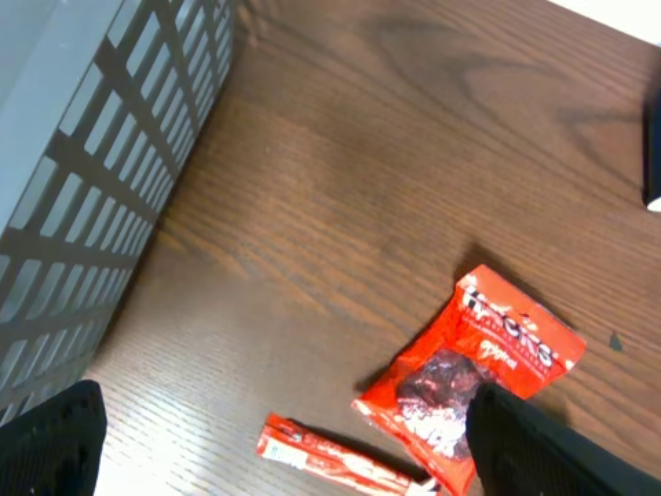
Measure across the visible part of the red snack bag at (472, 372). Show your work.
Actual span ≈ 15.4 cm
Edges: (407, 449), (534, 301)
Span in the image = √((534 - 407)² + (449 - 301)²) = 195 px
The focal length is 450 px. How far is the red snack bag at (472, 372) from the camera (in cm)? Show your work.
Depth = focal length · actual span / span in the image = 450 · 15.4 / 195 = 35.5 cm
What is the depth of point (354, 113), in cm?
39.9
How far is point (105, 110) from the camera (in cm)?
17.4
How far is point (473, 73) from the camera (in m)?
0.406
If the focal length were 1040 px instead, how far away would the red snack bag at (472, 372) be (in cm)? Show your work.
Depth = focal length · actual span / span in the image = 1040 · 15.4 / 195 = 82.1 cm
